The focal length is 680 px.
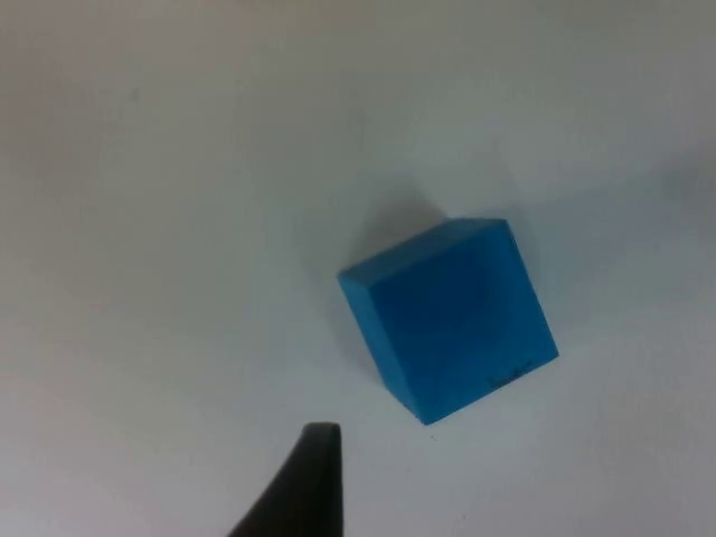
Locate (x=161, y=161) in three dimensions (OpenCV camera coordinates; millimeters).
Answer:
(-68, -41, 236)

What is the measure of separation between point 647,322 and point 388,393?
0.111 m

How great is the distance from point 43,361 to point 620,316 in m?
0.217

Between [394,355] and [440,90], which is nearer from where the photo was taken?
[394,355]

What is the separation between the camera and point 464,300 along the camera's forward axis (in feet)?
0.699

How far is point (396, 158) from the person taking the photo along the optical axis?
25.4cm

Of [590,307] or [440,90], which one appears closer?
[440,90]

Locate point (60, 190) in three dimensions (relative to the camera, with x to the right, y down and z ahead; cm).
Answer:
(-10.0, -3.0, 22.9)

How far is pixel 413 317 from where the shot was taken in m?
0.210

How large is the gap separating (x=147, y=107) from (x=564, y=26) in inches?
6.22

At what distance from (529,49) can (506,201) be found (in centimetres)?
5.8

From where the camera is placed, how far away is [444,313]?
21.2cm

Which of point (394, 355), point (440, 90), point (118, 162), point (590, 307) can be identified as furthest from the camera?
point (590, 307)

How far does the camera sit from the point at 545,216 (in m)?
0.269

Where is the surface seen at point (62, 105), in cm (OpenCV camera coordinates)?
(-9.8, -5.7, 22.7)

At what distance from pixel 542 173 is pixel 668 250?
6.4 centimetres

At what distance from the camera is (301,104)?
0.245 metres

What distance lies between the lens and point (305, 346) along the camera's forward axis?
25.1 cm

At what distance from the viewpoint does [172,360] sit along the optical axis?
0.241 meters

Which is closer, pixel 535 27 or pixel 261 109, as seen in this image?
pixel 261 109

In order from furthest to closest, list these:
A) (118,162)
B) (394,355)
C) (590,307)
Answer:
1. (590,307)
2. (118,162)
3. (394,355)

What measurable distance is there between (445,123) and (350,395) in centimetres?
10.8

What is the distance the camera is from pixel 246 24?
0.239 meters
